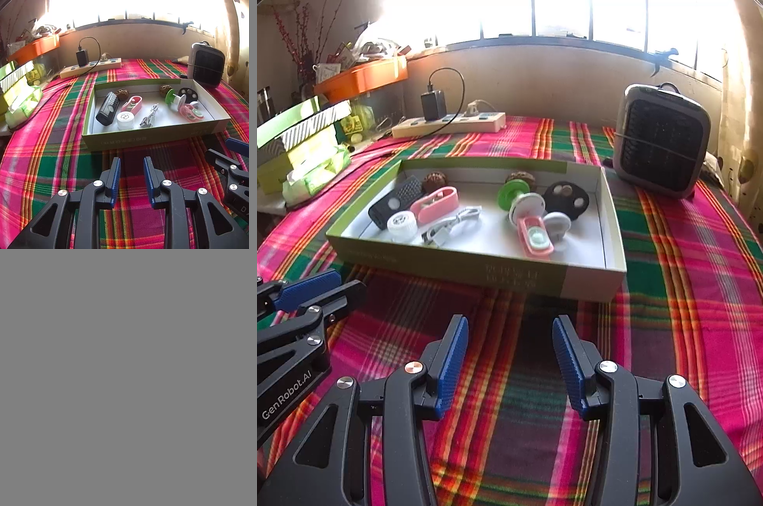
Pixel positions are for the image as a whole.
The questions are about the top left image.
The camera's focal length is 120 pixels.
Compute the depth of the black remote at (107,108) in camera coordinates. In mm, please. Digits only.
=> 189
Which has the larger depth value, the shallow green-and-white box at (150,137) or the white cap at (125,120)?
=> white cap
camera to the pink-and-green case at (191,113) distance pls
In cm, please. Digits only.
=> 18.0
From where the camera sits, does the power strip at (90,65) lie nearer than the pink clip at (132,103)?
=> no
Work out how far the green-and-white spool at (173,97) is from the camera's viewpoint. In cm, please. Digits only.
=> 20.6
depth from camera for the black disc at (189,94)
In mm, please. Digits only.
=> 220
